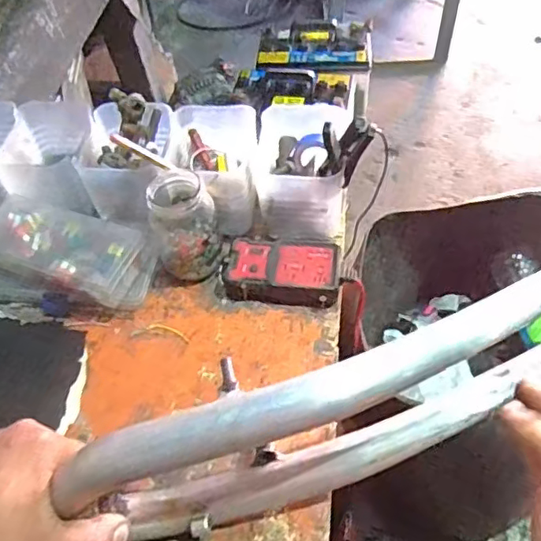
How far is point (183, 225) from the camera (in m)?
0.52
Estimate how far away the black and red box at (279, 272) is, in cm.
55.1
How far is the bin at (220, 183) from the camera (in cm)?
60.2
